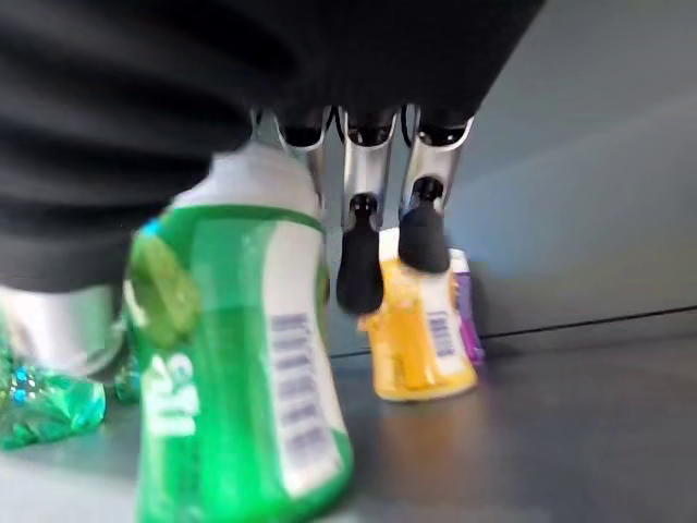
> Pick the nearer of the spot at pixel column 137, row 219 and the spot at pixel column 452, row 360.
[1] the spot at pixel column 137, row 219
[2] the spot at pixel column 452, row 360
1
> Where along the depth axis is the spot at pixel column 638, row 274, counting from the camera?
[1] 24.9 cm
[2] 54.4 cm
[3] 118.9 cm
1
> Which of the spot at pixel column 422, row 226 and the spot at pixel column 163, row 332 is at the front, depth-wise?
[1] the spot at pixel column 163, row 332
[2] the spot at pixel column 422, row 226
1
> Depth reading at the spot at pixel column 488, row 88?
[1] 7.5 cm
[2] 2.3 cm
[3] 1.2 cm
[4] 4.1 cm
1
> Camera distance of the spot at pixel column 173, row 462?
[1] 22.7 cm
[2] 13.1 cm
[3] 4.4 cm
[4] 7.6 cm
4
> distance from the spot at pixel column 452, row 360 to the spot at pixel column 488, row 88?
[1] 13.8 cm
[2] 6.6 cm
1
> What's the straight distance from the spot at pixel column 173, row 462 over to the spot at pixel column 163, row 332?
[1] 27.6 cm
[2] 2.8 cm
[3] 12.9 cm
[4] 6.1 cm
2
